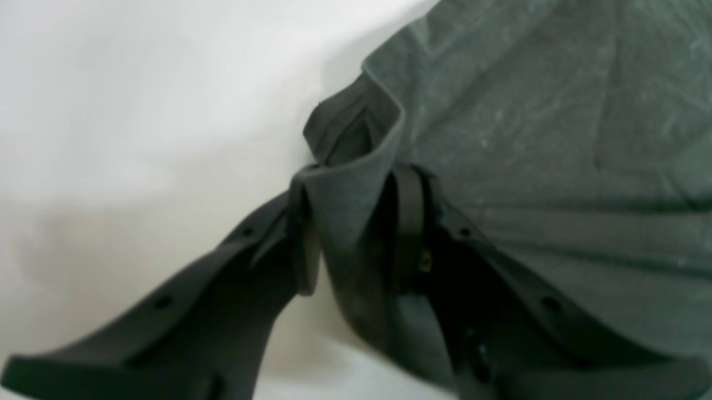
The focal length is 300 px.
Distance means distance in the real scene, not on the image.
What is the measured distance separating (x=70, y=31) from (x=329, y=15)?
126mm

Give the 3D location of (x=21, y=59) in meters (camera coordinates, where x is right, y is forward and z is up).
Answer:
(-0.164, 0.148, 0.069)

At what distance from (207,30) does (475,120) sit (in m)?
0.13

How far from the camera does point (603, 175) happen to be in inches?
5.27

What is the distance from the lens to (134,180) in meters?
0.14

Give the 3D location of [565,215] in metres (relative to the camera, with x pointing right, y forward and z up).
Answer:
(0.095, 0.135, -0.007)

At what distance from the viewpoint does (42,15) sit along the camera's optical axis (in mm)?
149

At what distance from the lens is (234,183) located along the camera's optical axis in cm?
13.1

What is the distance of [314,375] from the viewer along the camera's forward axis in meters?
0.12

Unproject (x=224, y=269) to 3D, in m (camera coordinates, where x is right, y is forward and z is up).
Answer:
(-0.030, 0.070, -0.016)

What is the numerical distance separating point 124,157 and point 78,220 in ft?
0.12

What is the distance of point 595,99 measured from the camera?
138 millimetres

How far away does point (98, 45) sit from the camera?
0.14 metres

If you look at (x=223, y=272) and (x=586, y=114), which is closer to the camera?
(x=223, y=272)

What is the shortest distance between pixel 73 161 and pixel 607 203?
0.798 ft

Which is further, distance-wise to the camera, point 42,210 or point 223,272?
point 42,210

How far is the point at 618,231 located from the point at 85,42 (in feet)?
0.86

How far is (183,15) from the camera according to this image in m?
0.14

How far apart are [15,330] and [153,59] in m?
0.14

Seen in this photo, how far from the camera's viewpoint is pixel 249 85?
134mm
